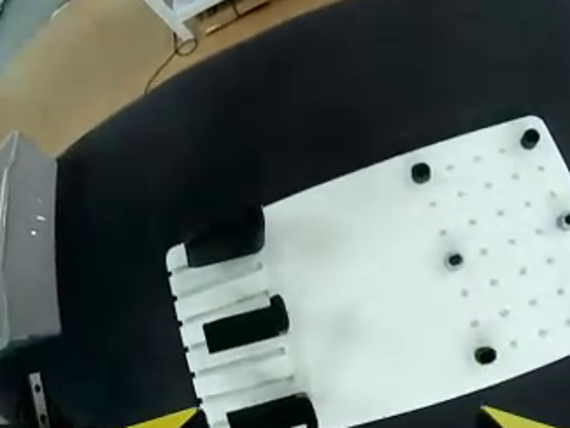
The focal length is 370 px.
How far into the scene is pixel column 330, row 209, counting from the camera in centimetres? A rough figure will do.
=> 24
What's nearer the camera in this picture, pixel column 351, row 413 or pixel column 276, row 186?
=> pixel column 351, row 413
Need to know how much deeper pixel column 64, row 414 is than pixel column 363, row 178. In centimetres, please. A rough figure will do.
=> 7
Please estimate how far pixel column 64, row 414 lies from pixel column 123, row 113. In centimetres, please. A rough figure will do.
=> 33
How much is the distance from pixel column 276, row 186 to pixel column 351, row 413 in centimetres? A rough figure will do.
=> 16
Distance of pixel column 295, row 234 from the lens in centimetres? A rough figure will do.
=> 25
